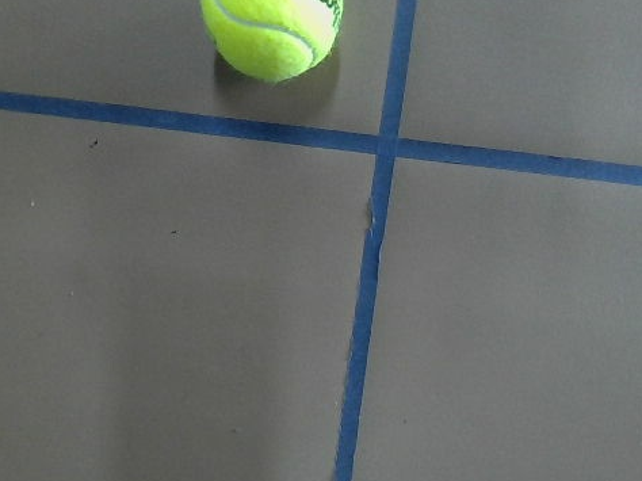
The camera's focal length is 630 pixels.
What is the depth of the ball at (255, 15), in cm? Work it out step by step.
True span ≈ 6.4 cm
Edges: (202, 15), (341, 15)
Span in the image = 341 - 202 = 139 px
Depth = focal length * true span / span in the image = 630 * 6.4 / 139 = 29.0 cm
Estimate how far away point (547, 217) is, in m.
0.332
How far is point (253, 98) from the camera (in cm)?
33.8
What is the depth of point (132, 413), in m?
0.351
